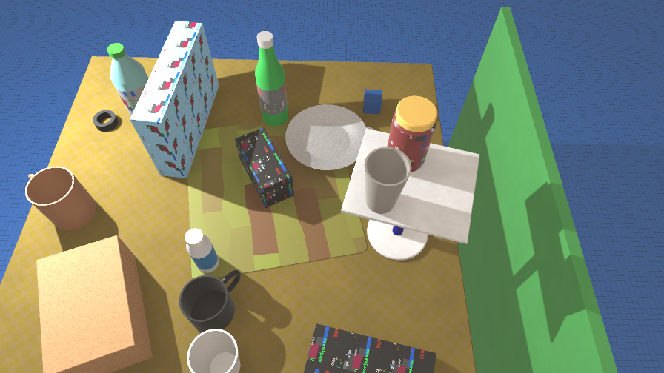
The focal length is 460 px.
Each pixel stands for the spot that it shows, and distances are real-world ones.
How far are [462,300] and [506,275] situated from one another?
0.19 meters

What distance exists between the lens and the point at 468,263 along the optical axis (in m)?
1.25

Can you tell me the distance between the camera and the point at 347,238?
91.3 cm

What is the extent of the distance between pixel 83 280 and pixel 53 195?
0.820ft

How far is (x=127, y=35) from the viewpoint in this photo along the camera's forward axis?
2.28 m

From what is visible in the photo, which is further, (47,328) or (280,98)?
(280,98)

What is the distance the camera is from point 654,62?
2250 mm

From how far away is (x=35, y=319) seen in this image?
82.2 centimetres

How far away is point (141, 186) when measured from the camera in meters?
0.97

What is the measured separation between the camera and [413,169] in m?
0.76

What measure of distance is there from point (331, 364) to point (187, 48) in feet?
2.16

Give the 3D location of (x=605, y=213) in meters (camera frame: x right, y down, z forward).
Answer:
(1.064, 0.105, 1.803)

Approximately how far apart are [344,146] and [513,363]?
0.57 meters

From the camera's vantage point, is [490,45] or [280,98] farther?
[490,45]

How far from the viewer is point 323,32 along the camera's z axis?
2321mm

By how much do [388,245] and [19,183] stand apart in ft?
5.36

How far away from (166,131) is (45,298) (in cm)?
33.9

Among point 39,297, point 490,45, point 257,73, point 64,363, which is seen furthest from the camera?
point 490,45

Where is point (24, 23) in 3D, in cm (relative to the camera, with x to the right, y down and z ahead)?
(-153.6, -81.5, 231.5)

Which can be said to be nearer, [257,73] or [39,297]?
[39,297]

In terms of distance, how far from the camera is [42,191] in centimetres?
89.0

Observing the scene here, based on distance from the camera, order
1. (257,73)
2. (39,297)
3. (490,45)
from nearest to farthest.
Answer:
1. (39,297)
2. (257,73)
3. (490,45)

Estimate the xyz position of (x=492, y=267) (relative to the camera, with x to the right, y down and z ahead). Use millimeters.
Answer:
(370, 187, 1070)
